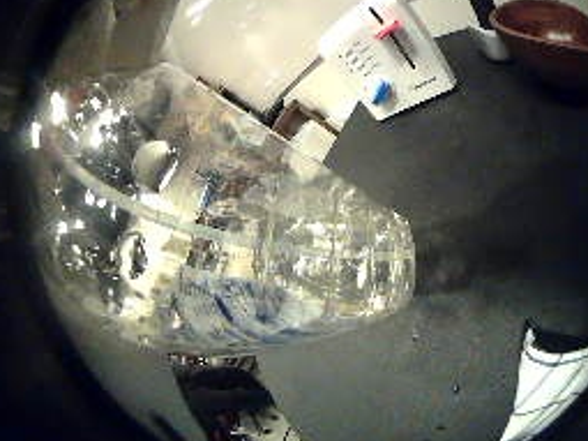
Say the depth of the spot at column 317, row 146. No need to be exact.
~82 cm
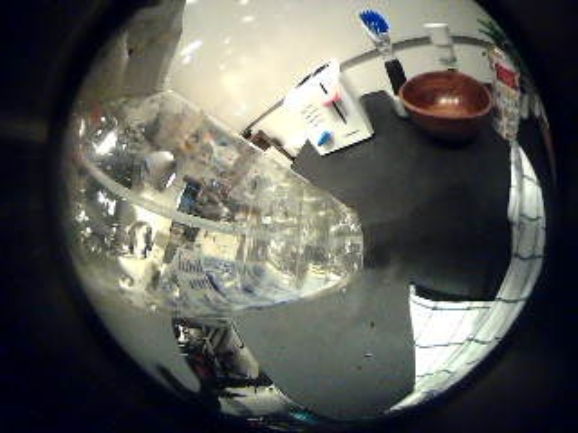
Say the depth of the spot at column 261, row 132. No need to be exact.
~106 cm
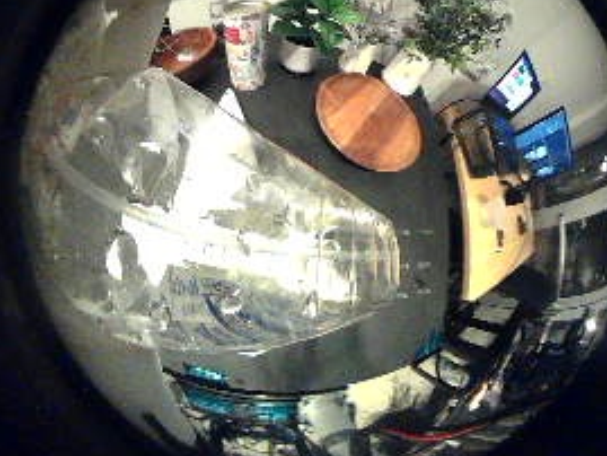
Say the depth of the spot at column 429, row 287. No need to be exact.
~33 cm
